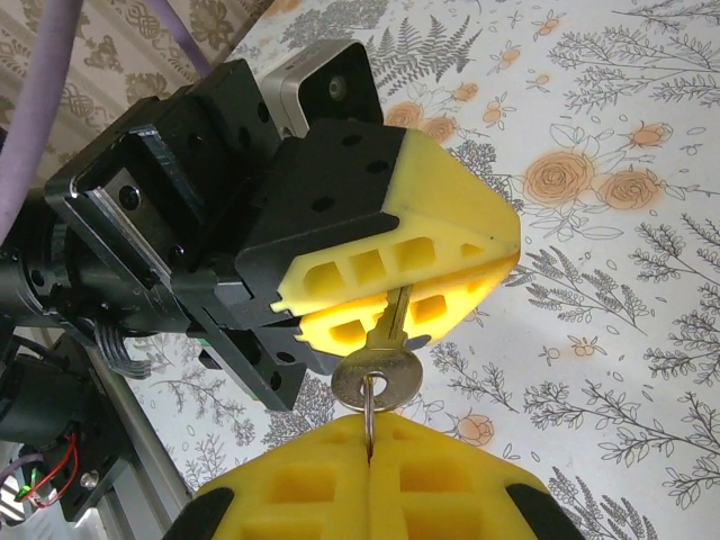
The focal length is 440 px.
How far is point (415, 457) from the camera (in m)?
0.072
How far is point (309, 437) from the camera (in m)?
0.080
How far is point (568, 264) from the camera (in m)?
0.246
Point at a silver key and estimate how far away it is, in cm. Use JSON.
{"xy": [384, 359], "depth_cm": 9.0}
